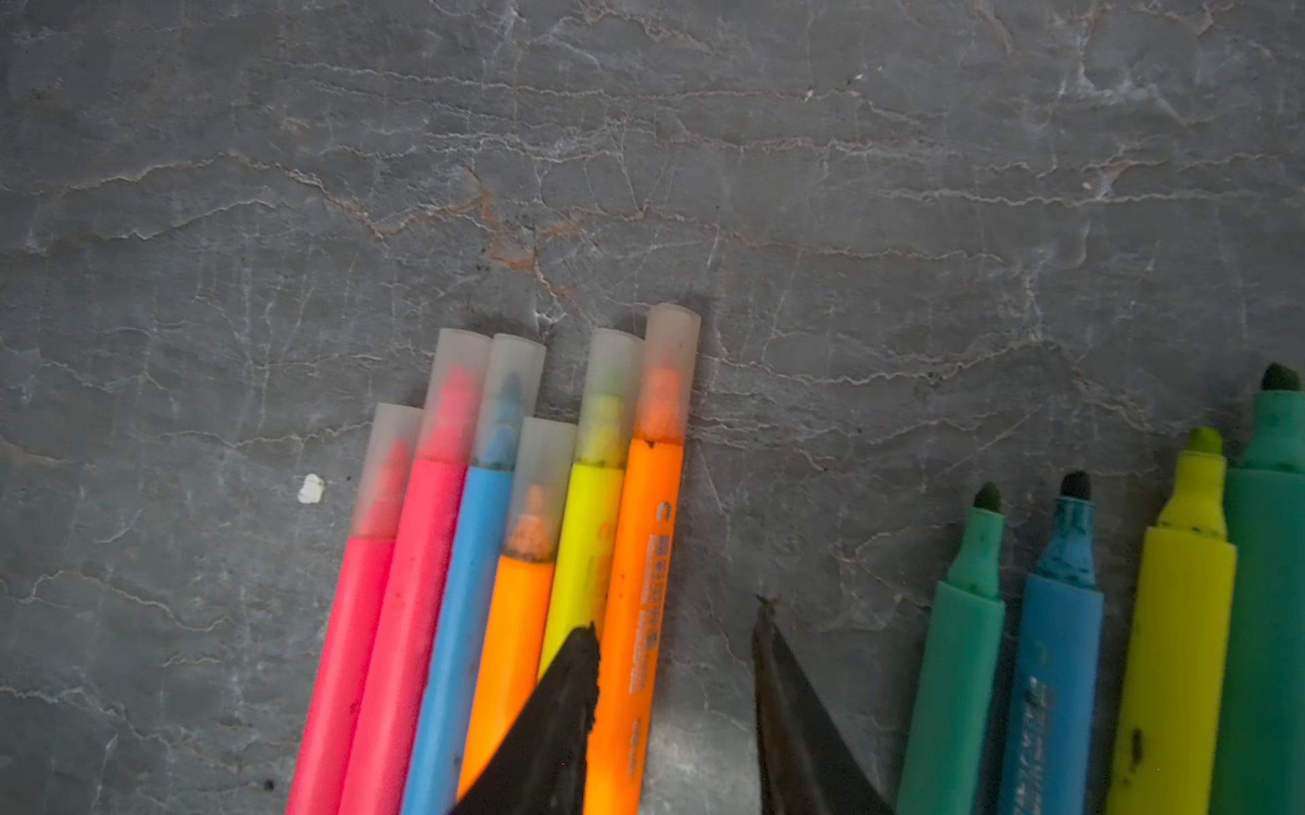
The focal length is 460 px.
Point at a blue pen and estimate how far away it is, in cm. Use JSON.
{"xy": [1049, 728], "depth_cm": 10.9}
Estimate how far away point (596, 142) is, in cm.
14.9
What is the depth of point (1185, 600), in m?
0.110
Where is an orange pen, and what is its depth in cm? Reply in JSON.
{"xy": [650, 494], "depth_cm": 12.0}
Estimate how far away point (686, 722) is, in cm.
12.5
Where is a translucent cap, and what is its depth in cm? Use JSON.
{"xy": [391, 443], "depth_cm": 13.0}
